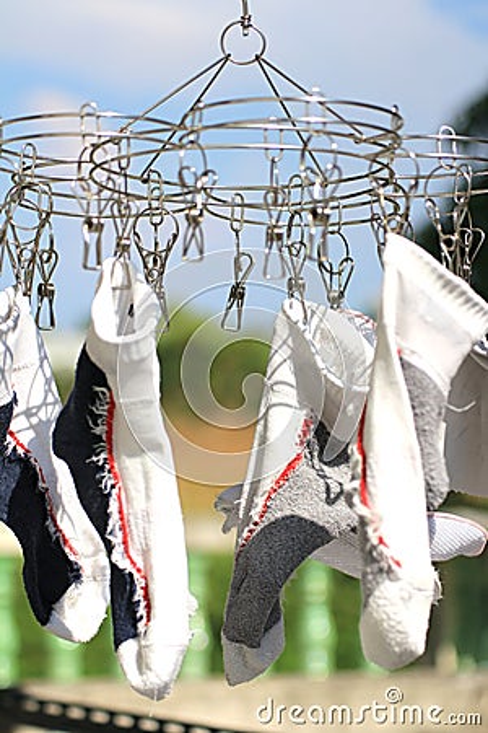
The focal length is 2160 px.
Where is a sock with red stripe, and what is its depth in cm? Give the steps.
Pixel: (129, 478)
Edges: (106, 263), (155, 696)
Size in pixels = sqrt((155 - 106)^2 + (696 - 263)^2) = 436 px
Real size: about 26.6 cm
Depth = focal length * real size / size in pixels = 2160 * 26.6 / 436 = 131.8 cm
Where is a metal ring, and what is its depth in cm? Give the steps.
Pixel: (248, 28)
Edges: (220, 36), (264, 51)
Size in pixels = sqrt((264 - 220)^2 + (51 - 36)^2) = 46 px
Real size: about 3.1 cm
Depth = focal length * real size / size in pixels = 2160 * 3.1 / 46 = 145.6 cm
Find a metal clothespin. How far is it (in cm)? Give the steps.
Pixel: (238, 269)
Edges: (235, 329), (241, 194)
Size in pixels = sqrt((241 - 235)^2 + (329 - 194)^2) = 135 px
Real size: about 9.2 cm
Depth = focal length * real size / size in pixels = 2160 * 9.2 / 135 = 147.2 cm
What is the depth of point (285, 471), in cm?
136.2
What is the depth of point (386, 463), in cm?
123.6
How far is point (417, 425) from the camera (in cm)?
126.4
